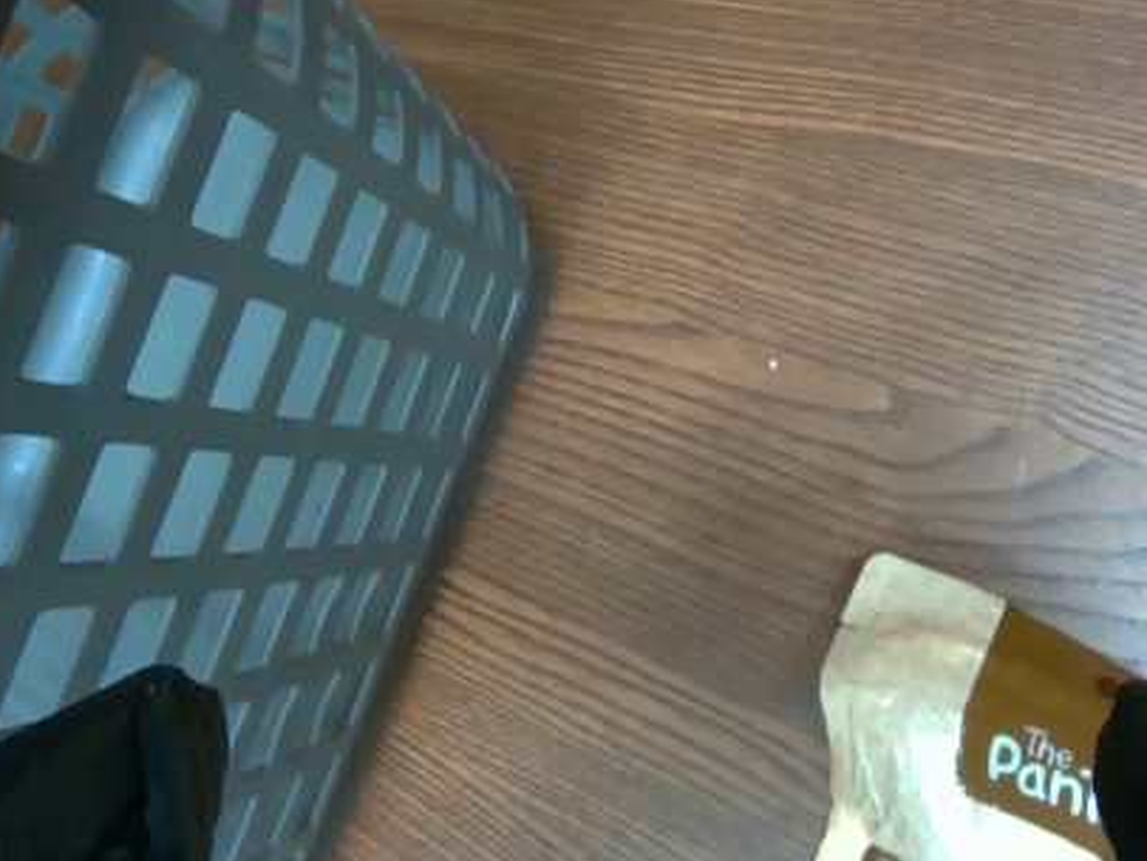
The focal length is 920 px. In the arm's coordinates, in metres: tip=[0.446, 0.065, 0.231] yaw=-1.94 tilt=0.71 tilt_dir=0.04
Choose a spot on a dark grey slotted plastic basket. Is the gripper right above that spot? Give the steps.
Dark grey slotted plastic basket: at (148, 281)
Spot straight below the gripper: (858, 621)
Offset right in the picture ≈ -0.113 m
Offset up in the picture ≈ 0.069 m
Picture right, in the arm's axes = (cos(yaw), sin(yaw)) = (cos(-1.94), sin(-1.94)) = (-0.361, -0.933)
Picture up, in the arm's axes = (-sin(yaw), cos(yaw)) = (0.933, -0.361)
Move = offset right × picture right + offset up × picture up = -0.113 × (-0.361, -0.933) + 0.069 × (0.933, -0.361) = (0.105, 0.081) m
New position = tip + move = (0.446, 0.065) + (0.105, 0.081) = (0.551, 0.146) m
Length of the move = √(0.105² + 0.081²) = 0.133 m
Lined up (within 0.02 m)? 0.133 ≥ 0.02, so no
